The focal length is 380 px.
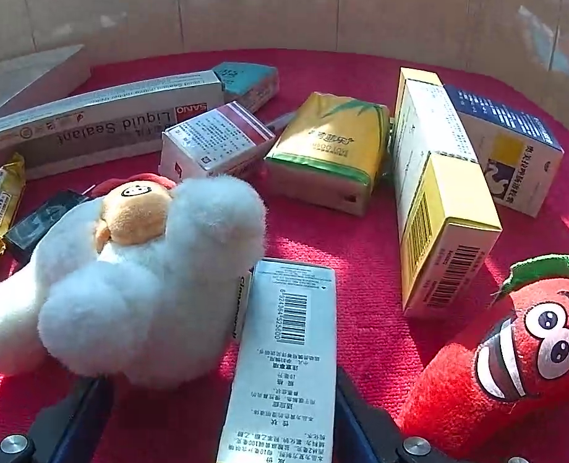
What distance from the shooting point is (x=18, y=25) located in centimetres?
35.5

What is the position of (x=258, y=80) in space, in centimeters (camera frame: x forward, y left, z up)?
(27.5, 1.6, 11.5)

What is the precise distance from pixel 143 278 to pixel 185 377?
0.112 feet

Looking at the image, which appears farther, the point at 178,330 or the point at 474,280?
the point at 474,280

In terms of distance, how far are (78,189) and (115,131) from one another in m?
0.044

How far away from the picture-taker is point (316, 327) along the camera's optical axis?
9.8cm

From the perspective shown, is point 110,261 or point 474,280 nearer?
point 110,261

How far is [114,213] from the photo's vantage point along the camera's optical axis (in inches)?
3.73

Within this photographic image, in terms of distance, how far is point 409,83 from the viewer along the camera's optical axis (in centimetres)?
17.2

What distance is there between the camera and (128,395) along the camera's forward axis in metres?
0.112

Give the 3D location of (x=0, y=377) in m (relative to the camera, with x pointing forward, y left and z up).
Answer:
(0.108, 0.107, -0.054)

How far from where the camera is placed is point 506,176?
0.667 ft

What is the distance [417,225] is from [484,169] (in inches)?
4.13

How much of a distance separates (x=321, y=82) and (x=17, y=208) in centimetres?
28.8

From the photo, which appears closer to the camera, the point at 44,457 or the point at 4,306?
the point at 44,457

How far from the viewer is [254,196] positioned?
0.311ft

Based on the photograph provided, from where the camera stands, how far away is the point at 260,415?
0.256 ft

